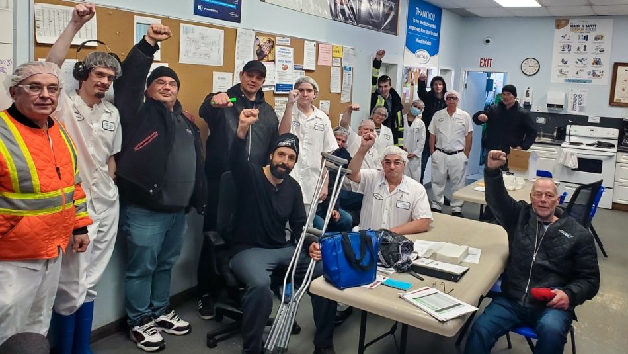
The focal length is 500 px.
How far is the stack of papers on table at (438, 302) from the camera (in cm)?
218.9
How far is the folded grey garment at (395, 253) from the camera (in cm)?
262.7
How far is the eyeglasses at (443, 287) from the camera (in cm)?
243.8
